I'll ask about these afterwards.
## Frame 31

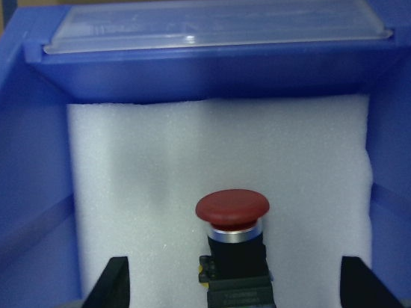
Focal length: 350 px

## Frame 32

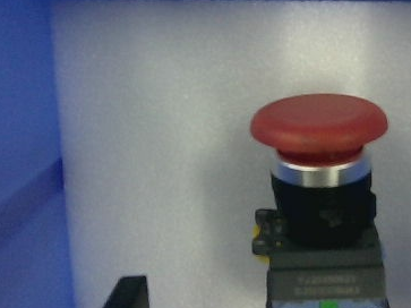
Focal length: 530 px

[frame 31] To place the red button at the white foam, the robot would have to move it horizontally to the left in the image.
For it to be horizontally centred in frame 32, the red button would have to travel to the left.
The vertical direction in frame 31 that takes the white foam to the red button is down.
